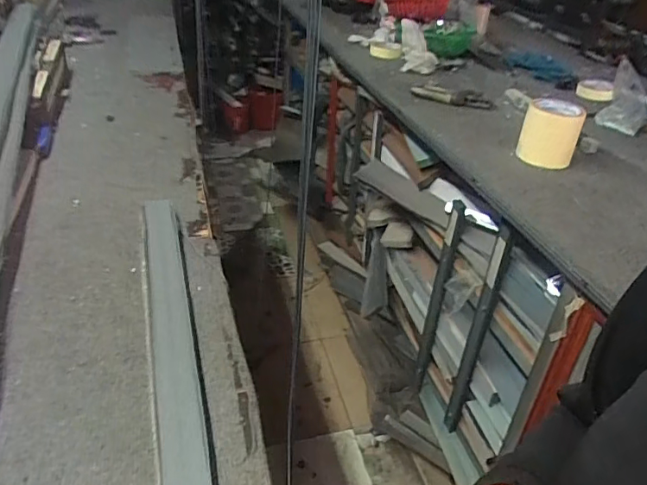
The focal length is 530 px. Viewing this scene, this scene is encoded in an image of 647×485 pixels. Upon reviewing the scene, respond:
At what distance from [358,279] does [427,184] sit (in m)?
0.801

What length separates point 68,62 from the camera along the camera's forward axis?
121.1 centimetres

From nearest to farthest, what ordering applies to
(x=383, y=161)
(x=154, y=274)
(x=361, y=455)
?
1. (x=154, y=274)
2. (x=383, y=161)
3. (x=361, y=455)

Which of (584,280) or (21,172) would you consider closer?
(584,280)

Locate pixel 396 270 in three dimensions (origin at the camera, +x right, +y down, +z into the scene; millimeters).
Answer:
(190, 73, 1368)

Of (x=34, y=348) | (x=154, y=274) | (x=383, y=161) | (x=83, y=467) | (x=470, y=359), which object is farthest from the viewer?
(x=383, y=161)

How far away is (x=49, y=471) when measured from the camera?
0.483 m

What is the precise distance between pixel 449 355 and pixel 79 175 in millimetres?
811

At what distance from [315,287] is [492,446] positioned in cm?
124.8

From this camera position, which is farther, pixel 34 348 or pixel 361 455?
pixel 361 455

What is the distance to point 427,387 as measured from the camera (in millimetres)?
1296

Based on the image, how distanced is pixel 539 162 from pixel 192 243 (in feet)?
1.941

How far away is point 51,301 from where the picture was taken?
2.161 ft

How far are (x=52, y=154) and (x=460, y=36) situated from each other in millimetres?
1128

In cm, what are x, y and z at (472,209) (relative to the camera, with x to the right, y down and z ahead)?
(28.6, -6.4, 99.8)

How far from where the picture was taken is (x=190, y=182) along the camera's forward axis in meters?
0.920

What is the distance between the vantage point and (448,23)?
4.982 ft

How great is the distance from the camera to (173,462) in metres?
0.475

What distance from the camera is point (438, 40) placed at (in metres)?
1.394

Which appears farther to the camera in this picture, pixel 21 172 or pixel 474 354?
pixel 474 354

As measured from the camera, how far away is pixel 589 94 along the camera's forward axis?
1.236m

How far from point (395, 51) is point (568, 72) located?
1.531ft

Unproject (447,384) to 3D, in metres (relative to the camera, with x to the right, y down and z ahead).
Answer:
(0.272, 0.310, 1.140)
